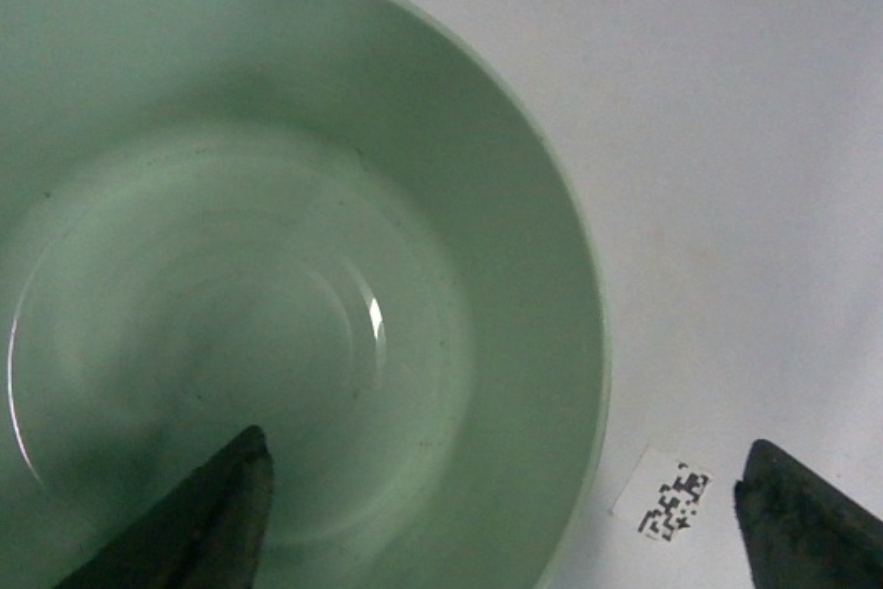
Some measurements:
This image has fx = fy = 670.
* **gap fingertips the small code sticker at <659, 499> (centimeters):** 6.3
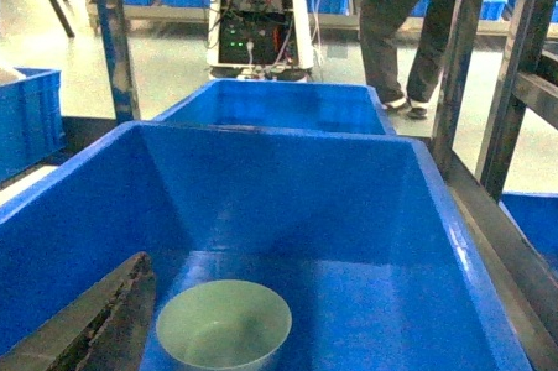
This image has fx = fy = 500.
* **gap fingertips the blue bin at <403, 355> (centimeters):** 42.0
